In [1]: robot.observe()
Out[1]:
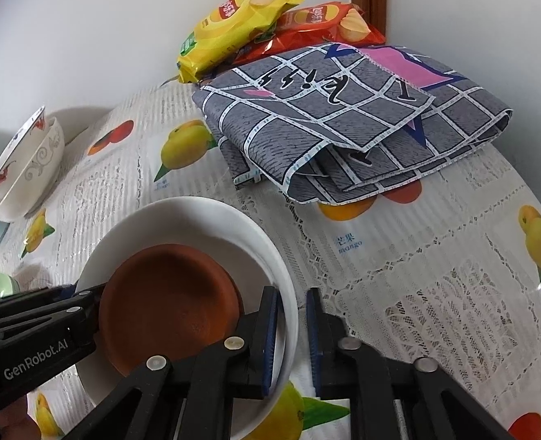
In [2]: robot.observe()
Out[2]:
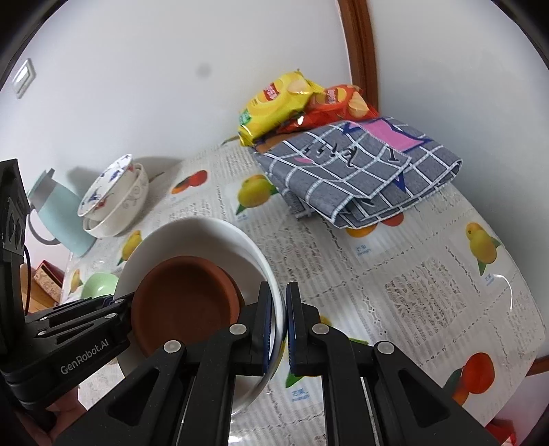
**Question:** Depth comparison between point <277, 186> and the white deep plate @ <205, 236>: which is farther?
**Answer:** Looks like point <277, 186>.

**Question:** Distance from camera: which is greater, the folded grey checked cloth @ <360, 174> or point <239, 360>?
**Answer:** The folded grey checked cloth @ <360, 174> is farther.

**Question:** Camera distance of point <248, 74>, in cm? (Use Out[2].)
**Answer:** The camera is 38.3 centimetres from point <248, 74>.

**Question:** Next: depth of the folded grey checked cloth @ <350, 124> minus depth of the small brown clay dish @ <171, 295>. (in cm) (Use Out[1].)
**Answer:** That's about 4.9 centimetres.

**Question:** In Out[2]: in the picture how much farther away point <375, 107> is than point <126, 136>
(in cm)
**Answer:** Depth difference is 11.0 centimetres.

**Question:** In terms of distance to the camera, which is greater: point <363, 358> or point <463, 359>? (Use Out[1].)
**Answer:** I think point <463, 359>.

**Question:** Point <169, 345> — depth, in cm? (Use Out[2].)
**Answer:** The camera is 6.4 centimetres from point <169, 345>.

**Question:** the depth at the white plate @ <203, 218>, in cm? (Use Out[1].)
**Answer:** It's 12.9 centimetres away.

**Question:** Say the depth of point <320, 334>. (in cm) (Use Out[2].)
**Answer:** Roughly 7.4 centimetres from the viewpoint.

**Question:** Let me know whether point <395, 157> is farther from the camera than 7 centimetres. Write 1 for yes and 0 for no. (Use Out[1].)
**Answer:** 1

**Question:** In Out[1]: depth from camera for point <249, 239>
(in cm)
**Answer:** Point <249, 239> sits about 11.7 centimetres away.

